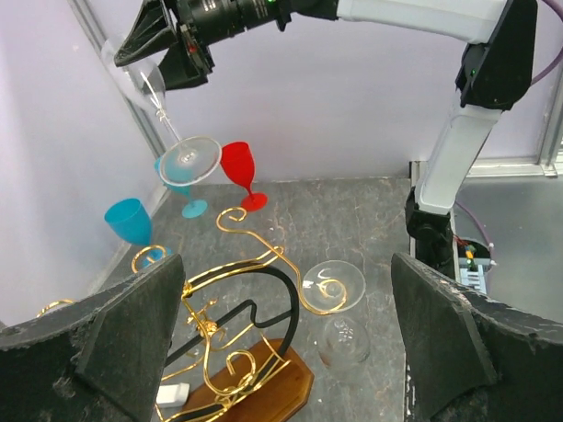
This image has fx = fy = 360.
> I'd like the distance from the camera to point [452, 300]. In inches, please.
3.6 in
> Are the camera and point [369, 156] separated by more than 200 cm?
no
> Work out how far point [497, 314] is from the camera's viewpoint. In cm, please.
8.2 cm
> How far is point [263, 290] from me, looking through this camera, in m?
0.736 m
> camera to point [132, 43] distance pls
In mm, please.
414 mm
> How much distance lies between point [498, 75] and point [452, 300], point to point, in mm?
431 mm
